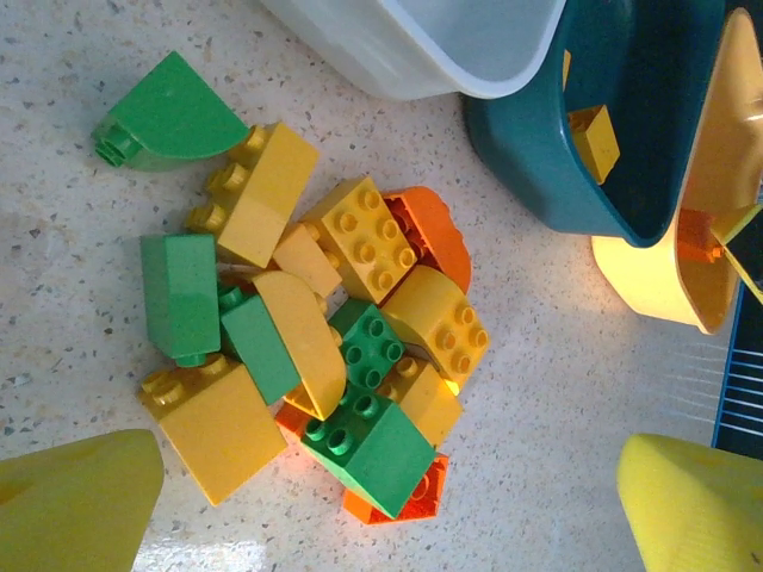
Euclidean distance, fingertips → the green lego brick at x=171, y=122?

11.3 cm

How far laterally do the gripper fingers have to travel to be aligned with the yellow brick at x=208, y=408?

5.9 cm left

How much farther forward along the approach axis is the yellow brick at x=208, y=408 than the fingertips?

4.8 cm

